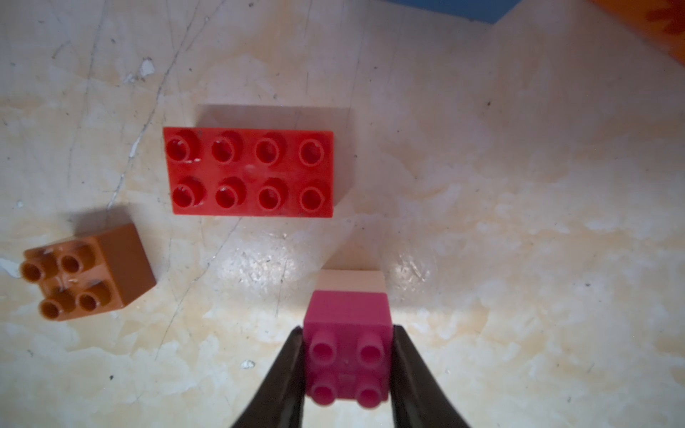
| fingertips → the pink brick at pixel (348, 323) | 18 mm |
